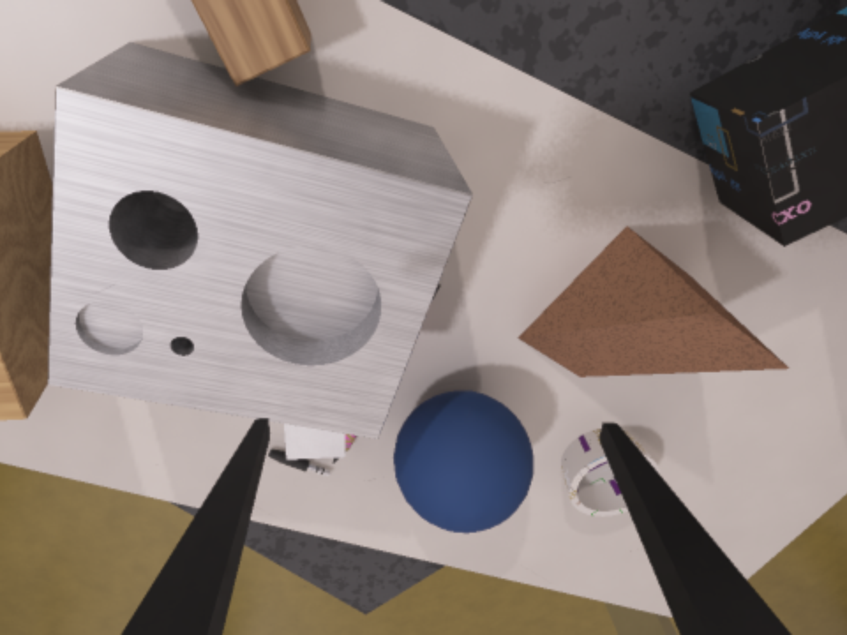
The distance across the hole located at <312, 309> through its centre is 4.6 centimetres.
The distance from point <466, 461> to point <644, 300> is 9.9 centimetres.
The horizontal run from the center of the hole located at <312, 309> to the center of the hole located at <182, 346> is 4.5 centimetres.
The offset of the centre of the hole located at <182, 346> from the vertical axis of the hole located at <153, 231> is 4.1 centimetres.
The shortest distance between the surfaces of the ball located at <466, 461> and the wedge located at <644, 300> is 3.2 centimetres.
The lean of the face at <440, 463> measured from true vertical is 39°.
